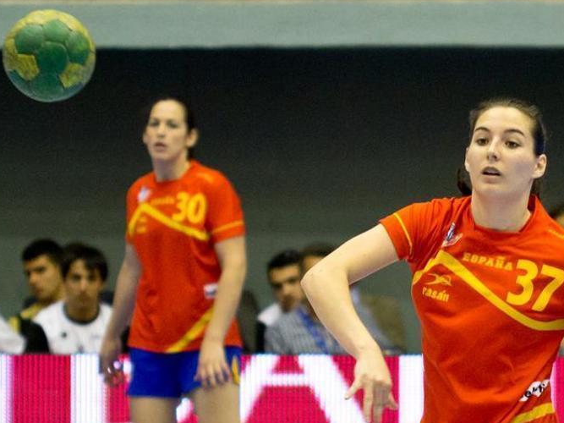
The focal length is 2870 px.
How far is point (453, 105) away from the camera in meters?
19.8

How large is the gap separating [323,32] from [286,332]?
208 centimetres

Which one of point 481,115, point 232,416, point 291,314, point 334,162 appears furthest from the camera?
point 334,162

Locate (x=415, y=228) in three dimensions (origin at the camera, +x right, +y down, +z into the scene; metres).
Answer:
(0.36, 0.05, 7.72)

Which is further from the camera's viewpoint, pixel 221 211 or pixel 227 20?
pixel 227 20

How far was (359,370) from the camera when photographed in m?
6.48

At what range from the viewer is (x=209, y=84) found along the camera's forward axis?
20.1m

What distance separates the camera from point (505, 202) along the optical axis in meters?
7.63

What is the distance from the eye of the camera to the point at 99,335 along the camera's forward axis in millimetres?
15982

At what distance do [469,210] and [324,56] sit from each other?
477 inches

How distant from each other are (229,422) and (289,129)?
806 cm

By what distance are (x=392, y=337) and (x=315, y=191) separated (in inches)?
92.9

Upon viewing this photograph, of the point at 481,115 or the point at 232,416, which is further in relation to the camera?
the point at 232,416

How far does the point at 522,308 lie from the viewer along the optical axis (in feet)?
25.0

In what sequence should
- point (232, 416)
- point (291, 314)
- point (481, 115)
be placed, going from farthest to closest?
point (291, 314) > point (232, 416) > point (481, 115)

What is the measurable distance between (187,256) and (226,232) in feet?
0.64

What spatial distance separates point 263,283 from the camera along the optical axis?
1957 centimetres

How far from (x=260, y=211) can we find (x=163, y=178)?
757cm

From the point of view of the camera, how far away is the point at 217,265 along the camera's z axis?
487 inches

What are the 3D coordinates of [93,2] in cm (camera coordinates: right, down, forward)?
(-115, -127, 1754)

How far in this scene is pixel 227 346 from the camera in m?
12.3

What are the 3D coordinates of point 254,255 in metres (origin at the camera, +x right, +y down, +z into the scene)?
(-0.19, 0.30, 19.80)

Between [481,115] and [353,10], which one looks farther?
[353,10]
